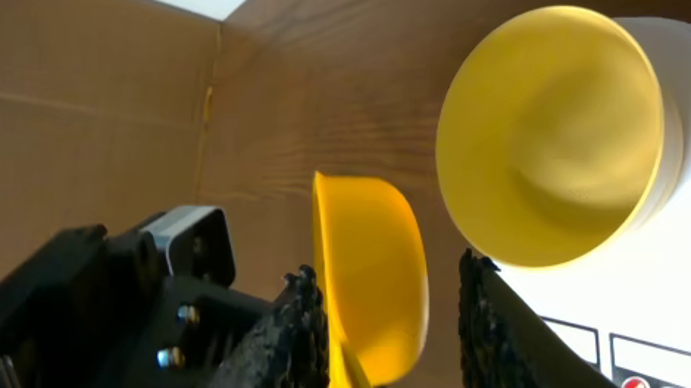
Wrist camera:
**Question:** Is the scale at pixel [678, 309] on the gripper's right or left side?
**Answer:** right

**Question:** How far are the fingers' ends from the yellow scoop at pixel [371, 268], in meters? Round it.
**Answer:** ~0.04 m

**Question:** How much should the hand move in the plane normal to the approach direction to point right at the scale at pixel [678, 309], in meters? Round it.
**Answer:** right: 0.13 m / down: 0.08 m

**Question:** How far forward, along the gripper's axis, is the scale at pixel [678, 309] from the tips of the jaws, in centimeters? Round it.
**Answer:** ~9 cm

